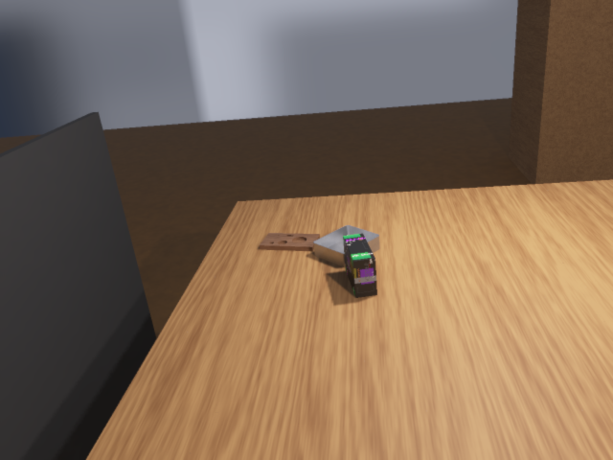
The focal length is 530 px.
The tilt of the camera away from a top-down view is 66°.
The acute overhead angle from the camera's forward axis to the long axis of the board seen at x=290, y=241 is 72°.
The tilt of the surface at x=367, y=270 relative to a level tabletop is 90°.
